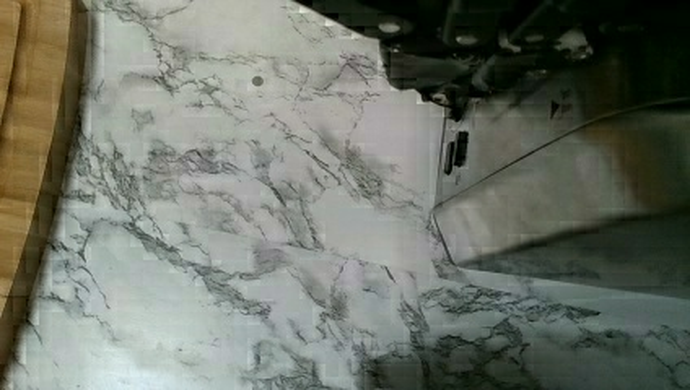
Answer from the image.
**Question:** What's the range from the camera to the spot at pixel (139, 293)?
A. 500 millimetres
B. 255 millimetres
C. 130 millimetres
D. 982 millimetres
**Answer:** B

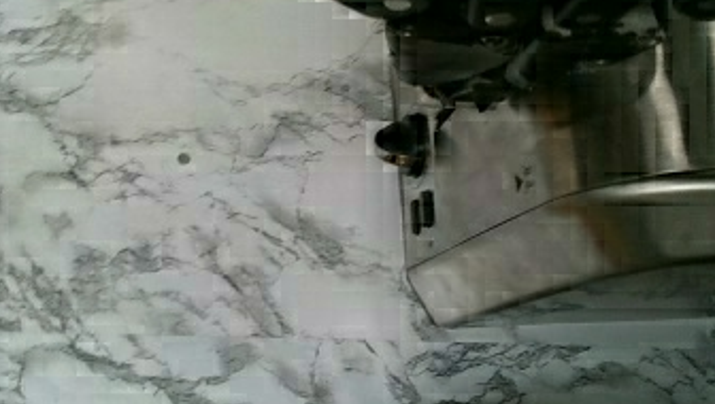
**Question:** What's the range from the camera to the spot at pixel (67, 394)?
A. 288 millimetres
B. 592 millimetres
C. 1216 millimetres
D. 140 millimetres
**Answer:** A

